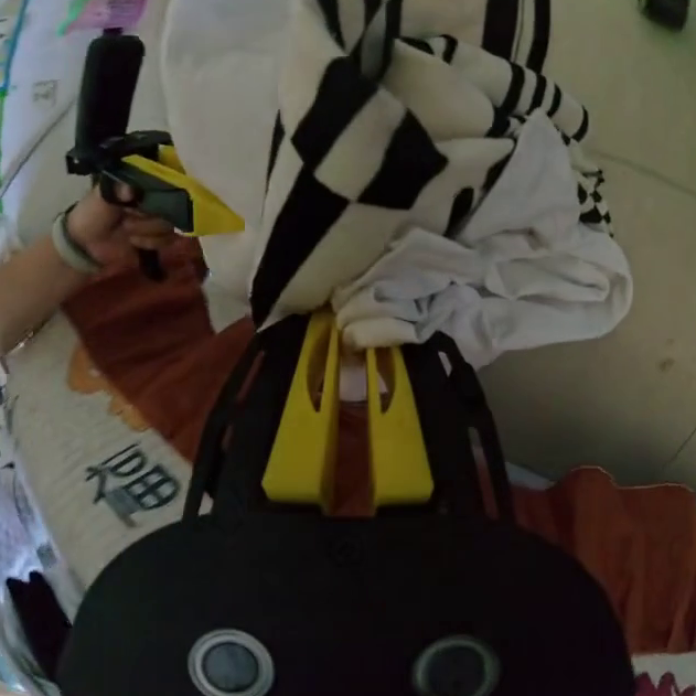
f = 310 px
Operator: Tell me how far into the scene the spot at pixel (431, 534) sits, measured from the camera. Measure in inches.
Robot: 2.0 inches or so.
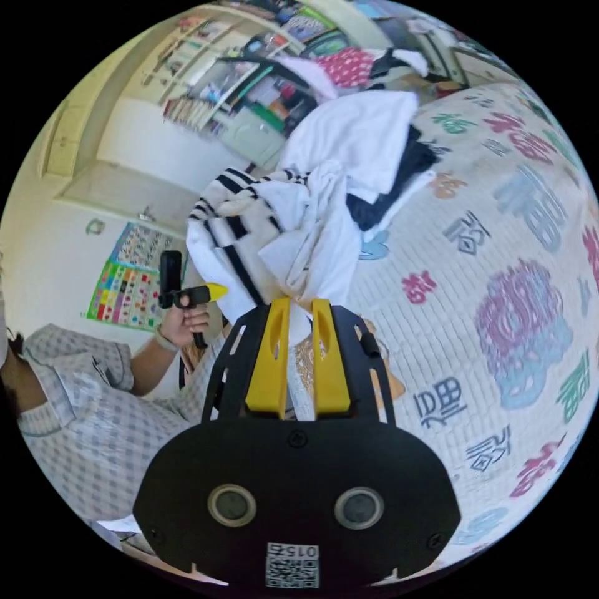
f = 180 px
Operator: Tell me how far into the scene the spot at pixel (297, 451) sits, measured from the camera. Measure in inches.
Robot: 1.6 inches or so.
